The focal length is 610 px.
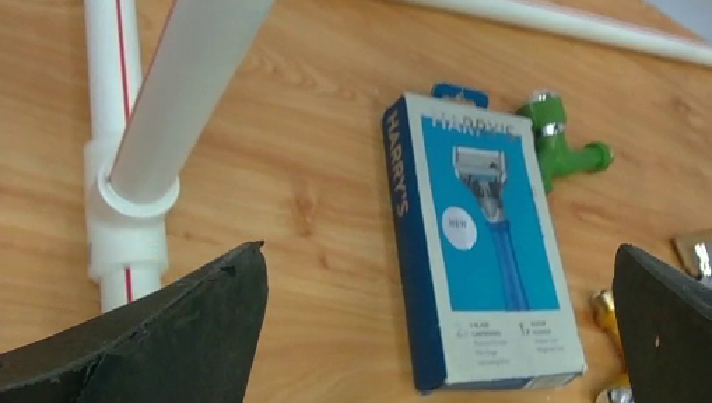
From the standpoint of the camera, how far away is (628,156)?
1.799ft

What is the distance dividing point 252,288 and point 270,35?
0.984 ft

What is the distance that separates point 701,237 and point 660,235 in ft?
0.14

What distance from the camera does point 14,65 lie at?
328mm

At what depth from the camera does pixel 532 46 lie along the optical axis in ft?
1.78

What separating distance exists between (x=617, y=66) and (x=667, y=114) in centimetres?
8.0

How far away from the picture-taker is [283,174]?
1.223ft

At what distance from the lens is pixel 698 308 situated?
0.312 feet

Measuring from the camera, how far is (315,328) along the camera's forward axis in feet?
1.12

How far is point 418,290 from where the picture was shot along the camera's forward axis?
0.36 m

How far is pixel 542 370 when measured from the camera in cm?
36.0

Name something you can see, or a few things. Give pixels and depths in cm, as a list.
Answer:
- razor pack (476, 241): 38.1 cm
- green faucet (560, 154): 46.6 cm

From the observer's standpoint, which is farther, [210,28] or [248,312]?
[210,28]

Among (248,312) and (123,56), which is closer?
(248,312)

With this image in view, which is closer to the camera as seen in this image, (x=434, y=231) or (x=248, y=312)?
(x=248, y=312)

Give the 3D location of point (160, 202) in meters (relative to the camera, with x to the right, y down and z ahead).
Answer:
(-0.084, 0.000, 0.280)

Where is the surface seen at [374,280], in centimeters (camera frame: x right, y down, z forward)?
(1.2, 4.8, 37.1)

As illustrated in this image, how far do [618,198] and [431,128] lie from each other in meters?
0.22
